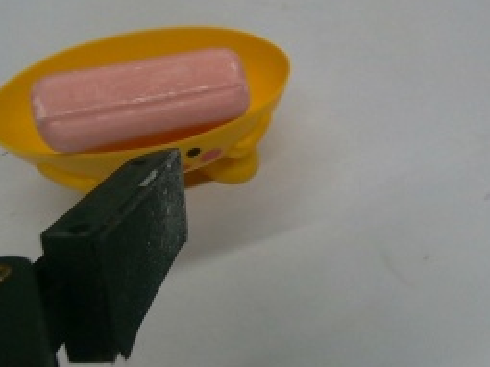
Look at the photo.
Operator: Compared with the spot now at the image centre, does the pink rounded soap bar slip out of the picture later or earlier when the camera turns right? Answer in JSON.
Robot: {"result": "earlier"}
Operator: To centre the pink rounded soap bar in view, should the wrist camera pan left or right? Answer in JSON.
Robot: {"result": "left"}
